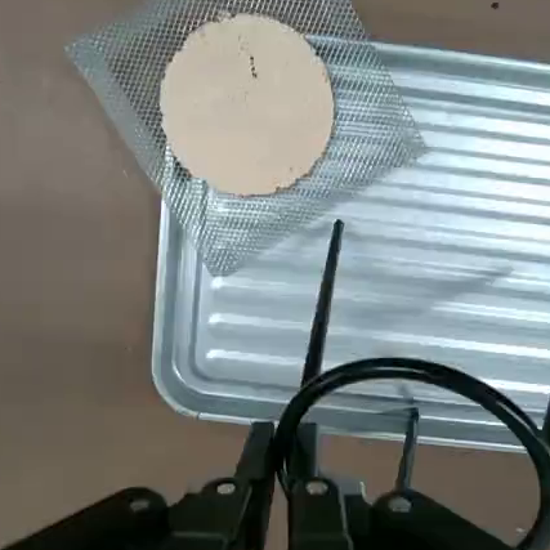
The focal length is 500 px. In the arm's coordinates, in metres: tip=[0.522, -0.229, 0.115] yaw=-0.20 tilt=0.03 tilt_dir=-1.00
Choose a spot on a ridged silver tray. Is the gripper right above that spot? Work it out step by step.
Ridged silver tray: at (549, 177)
Spot straight below the gripper: (296, 349)
Error right in the picture ≈ 0.132 m
Error up in the picture ≈ 0.091 m
Picture right, in the arm's axes = (cos(yaw), sin(yaw)) = (cos(-0.20), sin(-0.20)) = (0.980, -0.199)
Picture up, in the arm's axes = (-sin(yaw), cos(yaw)) = (0.199, 0.980)
Move = error right * picture right + error up * picture up = 0.132 * (0.980, -0.199) + 0.091 * (0.199, 0.980) = (0.147, 0.063) m
Target = tip + move = (0.522, -0.229) + (0.147, 0.063) = (0.669, -0.166) m
Length of the move = sqrt(0.147^2 + 0.063^2) = 0.160 m
Lined up (within 0.02 m)? 0.160 >= 0.02, so no
